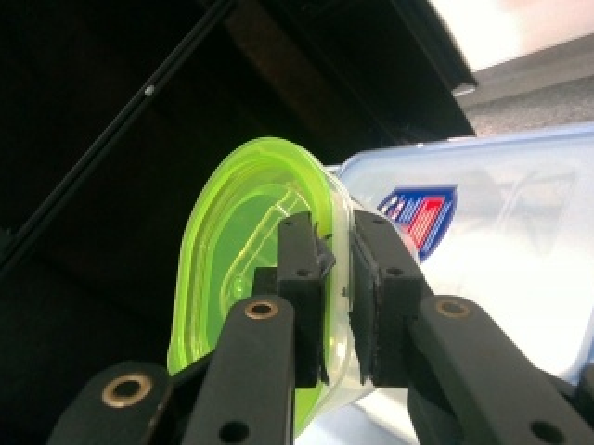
Depth reading at the container @ column 555, row 243? No need to be exact. Don't use digits.
Answer: six inches
Give the depth of pixel column 444, row 39 relative to the camera. No need to be exact. Don't use digits.
Answer: sixty-five inches
